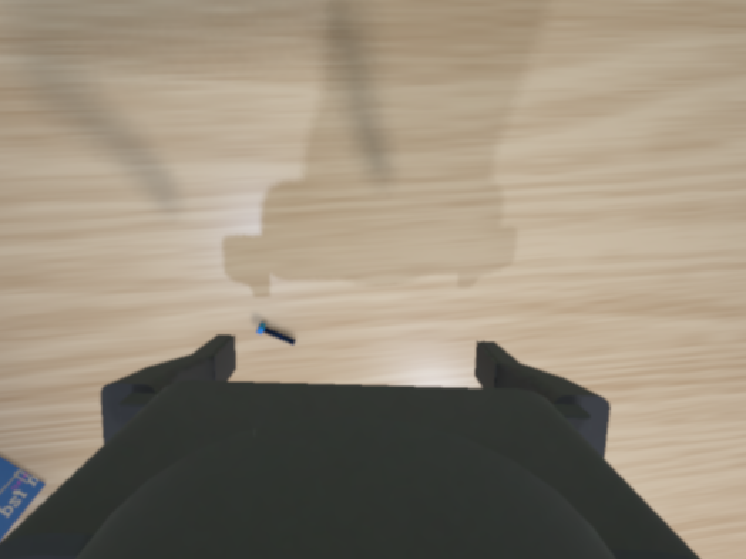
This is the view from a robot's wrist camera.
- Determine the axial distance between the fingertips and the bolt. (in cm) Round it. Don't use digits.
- Five centimetres.
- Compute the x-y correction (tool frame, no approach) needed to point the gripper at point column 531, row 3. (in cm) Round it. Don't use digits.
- Right eight centimetres, up sixteen centimetres.
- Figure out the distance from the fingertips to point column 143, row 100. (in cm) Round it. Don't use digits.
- Fifteen centimetres.
